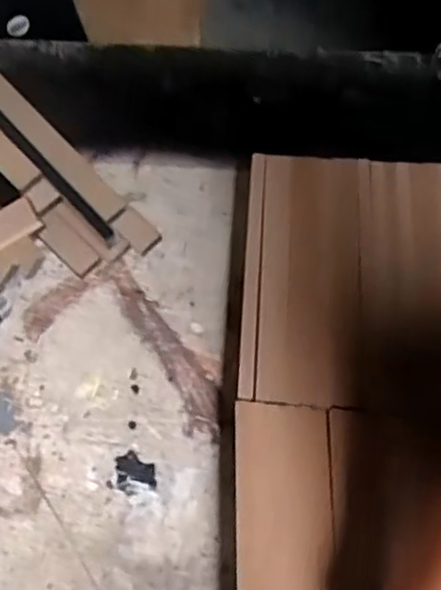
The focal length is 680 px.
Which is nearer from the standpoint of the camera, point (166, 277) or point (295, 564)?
point (295, 564)

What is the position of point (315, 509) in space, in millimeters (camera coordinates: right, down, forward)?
(55, 125, 408)

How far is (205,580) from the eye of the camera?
1.352 ft

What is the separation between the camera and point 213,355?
457 mm

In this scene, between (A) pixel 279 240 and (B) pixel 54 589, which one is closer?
(B) pixel 54 589

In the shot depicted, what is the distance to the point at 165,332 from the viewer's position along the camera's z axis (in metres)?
0.460

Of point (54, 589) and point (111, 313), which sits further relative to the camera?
point (111, 313)

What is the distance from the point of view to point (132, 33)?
144.0 cm

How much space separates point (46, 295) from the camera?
1.534ft

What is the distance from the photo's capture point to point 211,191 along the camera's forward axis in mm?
492

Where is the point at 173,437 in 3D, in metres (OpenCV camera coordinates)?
(-0.030, 0.091, 0.439)

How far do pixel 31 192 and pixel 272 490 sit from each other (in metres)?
0.249

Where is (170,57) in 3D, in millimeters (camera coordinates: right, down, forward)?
(-39, -186, 527)

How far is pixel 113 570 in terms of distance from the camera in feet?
1.355

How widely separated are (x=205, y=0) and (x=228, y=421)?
48.15 inches

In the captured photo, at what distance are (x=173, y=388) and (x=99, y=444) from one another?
0.059 meters

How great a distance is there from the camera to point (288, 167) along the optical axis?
19.03 inches

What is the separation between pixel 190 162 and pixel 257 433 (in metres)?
0.205

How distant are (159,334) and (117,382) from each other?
0.136ft

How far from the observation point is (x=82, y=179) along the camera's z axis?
1.579ft

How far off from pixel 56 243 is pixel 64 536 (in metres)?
0.191
